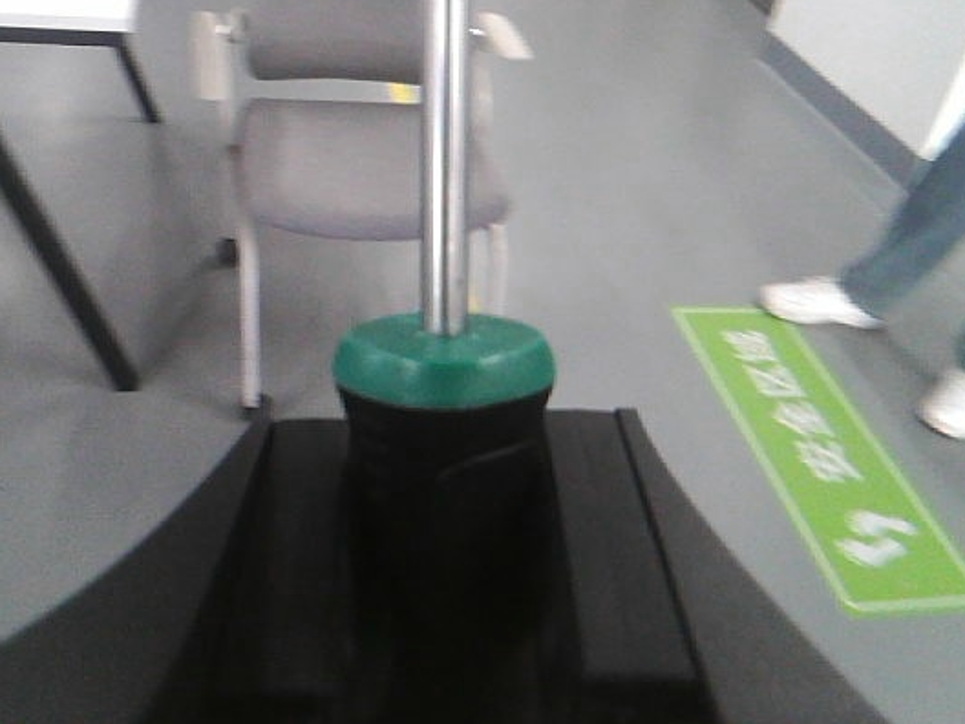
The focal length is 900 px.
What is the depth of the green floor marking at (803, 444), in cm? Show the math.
True size: about 76.3 cm
Edge pixels: (704, 307), (925, 611)
Size in pixels = sqrt((925 - 704)^2 + (611 - 307)^2) = 376 px
Distance from the camera = focal length * true size / size in pixels = 900 * 76.3 / 376 = 182.6 cm
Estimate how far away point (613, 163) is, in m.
2.601
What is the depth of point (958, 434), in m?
1.821
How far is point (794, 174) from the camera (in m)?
2.711
